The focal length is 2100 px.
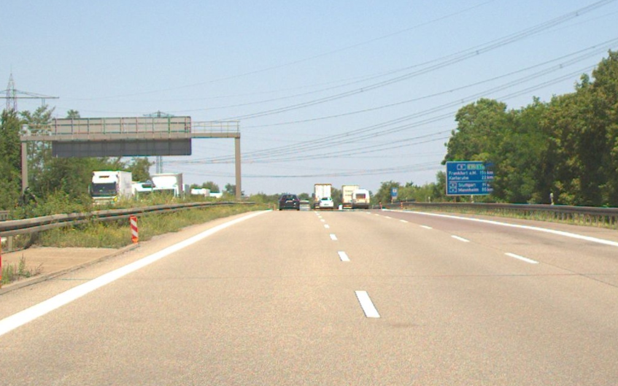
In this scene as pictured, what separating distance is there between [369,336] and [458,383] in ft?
15.4

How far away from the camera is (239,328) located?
21.5 meters

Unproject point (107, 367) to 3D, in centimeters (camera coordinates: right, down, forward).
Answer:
(-163, 140, 1712)

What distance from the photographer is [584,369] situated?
673 inches

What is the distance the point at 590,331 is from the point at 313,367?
208 inches

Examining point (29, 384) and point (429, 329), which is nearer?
point (29, 384)

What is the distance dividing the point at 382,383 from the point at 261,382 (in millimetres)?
916

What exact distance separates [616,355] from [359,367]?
2.63 m

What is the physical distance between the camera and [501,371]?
16840mm

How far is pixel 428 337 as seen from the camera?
2047 centimetres

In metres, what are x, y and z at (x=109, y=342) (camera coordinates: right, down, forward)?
(-1.84, 1.37, 19.50)

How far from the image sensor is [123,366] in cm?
1715

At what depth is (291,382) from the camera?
15.7 metres

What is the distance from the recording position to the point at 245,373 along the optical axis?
16590 millimetres

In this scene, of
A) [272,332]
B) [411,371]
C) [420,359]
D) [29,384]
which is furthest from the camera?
[272,332]

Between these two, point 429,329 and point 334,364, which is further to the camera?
point 429,329

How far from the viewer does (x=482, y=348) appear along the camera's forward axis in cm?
1916

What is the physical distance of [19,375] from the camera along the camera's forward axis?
54.0 feet

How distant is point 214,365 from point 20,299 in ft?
31.6

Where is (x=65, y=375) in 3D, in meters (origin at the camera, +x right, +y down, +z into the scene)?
(-1.90, 1.41, 16.50)

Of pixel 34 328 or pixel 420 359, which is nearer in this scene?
pixel 420 359

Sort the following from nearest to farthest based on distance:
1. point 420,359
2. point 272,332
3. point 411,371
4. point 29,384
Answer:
point 29,384
point 411,371
point 420,359
point 272,332

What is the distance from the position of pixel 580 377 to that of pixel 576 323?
634 centimetres
